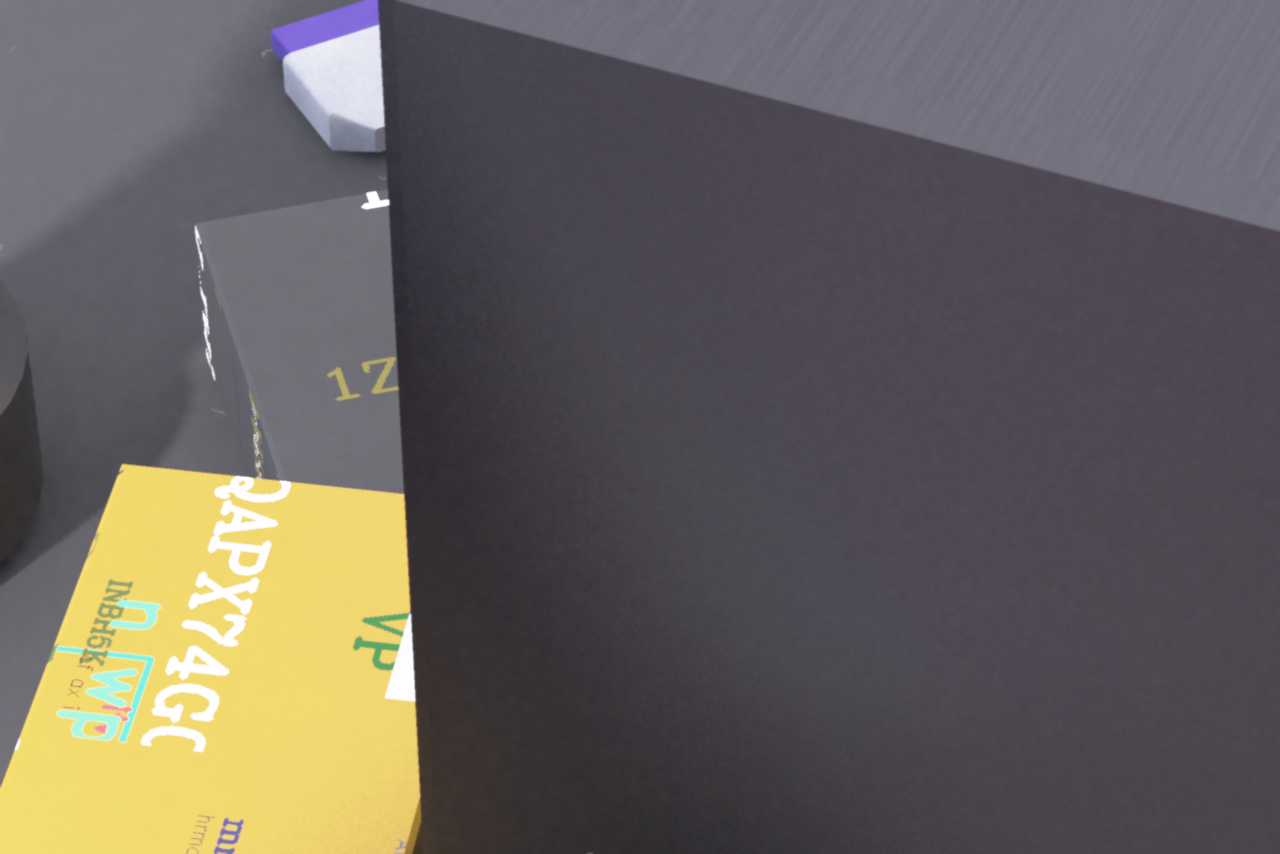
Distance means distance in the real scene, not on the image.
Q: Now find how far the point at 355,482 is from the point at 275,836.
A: ~12.7 centimetres
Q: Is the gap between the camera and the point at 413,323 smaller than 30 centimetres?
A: No
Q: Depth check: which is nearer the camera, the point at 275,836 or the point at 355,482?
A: The point at 275,836
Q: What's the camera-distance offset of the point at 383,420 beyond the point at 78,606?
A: ~9.9 centimetres
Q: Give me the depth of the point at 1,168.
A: ~80.0 centimetres
